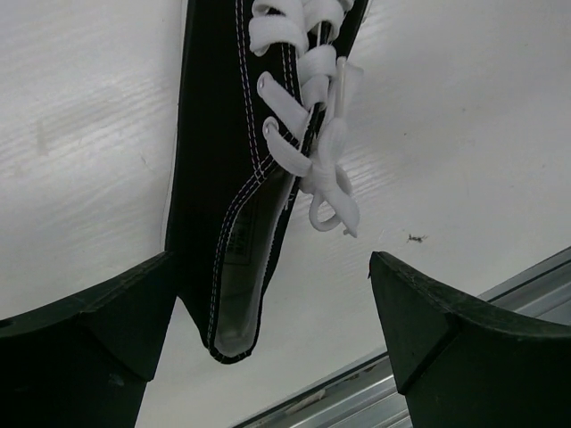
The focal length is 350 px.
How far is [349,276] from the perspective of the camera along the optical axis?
24.2 cm

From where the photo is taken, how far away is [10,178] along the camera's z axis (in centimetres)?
17.7

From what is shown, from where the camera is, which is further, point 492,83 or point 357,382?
point 357,382

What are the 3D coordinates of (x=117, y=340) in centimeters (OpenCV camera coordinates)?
(-4.7, 3.3, 9.4)

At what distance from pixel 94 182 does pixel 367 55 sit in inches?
6.77

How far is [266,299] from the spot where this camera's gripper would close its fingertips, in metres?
0.089

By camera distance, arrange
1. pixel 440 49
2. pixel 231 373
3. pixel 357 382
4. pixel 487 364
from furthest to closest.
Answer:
pixel 357 382, pixel 231 373, pixel 440 49, pixel 487 364

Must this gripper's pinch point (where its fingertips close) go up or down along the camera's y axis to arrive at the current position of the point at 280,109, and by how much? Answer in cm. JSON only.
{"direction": "up", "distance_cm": 5.8}

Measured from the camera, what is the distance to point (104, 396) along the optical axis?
3.47 inches

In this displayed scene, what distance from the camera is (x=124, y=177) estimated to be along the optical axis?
19.1 centimetres

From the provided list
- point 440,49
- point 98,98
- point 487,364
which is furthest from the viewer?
point 440,49

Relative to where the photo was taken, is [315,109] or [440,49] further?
[440,49]

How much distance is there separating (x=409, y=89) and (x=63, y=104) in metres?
0.197

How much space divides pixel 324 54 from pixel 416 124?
0.120 meters

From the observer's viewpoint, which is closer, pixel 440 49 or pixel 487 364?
pixel 487 364

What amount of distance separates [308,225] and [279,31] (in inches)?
4.77

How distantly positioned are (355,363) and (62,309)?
0.225 meters

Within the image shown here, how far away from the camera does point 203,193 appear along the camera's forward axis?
0.529ft

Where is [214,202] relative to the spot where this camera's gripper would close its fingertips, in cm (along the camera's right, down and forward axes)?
(-2.7, -2.4, 0.9)

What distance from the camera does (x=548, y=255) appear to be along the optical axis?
0.283 m

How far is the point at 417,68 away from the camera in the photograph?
8.55 inches

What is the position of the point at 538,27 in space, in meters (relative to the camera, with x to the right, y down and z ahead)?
(0.167, -0.128, 0.231)

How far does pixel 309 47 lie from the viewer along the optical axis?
13.2cm

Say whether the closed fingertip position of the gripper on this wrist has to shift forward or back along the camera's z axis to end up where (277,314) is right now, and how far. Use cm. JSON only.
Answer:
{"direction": "forward", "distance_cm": 8.6}

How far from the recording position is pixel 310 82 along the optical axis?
0.129 meters

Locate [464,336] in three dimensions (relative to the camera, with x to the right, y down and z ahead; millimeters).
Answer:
(36, 24, 70)

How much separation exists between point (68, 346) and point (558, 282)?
0.353 m
